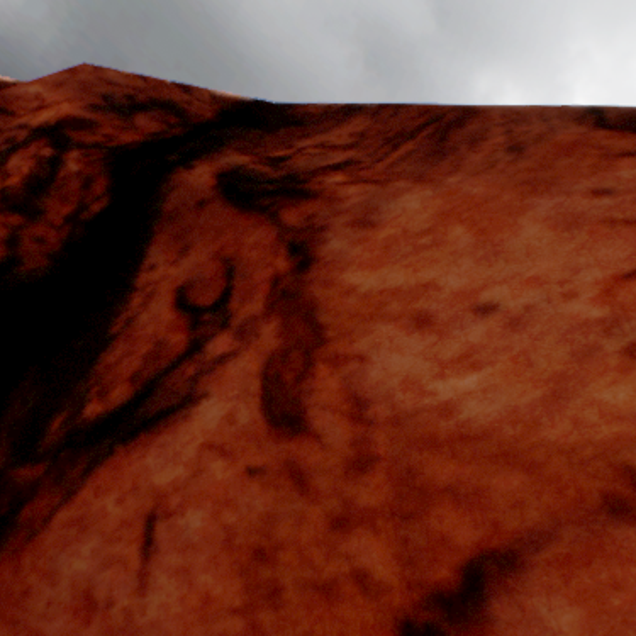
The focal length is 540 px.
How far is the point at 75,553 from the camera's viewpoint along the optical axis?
3.59 metres

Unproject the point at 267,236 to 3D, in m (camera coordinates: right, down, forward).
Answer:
(-0.38, -0.60, 4.44)

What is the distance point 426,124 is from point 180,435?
3.27 m

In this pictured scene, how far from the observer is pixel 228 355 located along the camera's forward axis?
12.8ft

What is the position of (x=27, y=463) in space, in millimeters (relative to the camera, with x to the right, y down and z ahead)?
(-2323, 1194, 4417)

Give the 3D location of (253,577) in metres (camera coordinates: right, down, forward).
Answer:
(-0.36, 1.43, 2.84)

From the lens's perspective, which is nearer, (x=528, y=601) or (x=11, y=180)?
(x=528, y=601)

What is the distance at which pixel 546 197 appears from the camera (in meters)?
3.71

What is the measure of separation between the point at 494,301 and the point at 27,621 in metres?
3.67

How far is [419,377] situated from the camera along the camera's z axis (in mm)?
3086

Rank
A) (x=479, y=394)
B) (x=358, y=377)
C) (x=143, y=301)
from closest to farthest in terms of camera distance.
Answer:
1. (x=479, y=394)
2. (x=358, y=377)
3. (x=143, y=301)

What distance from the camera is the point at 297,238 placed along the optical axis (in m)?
4.25

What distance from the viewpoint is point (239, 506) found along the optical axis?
3.15m

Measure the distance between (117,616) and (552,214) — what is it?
372 cm

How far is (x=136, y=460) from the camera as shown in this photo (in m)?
3.79

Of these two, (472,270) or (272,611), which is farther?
(472,270)

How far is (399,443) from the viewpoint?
289 centimetres

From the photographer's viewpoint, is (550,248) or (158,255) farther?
(158,255)

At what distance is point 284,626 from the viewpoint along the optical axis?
260 centimetres

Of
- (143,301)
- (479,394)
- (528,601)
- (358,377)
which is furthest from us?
(143,301)

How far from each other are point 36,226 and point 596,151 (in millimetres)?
4525

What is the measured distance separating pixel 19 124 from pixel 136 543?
4138 mm

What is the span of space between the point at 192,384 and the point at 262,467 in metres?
0.99
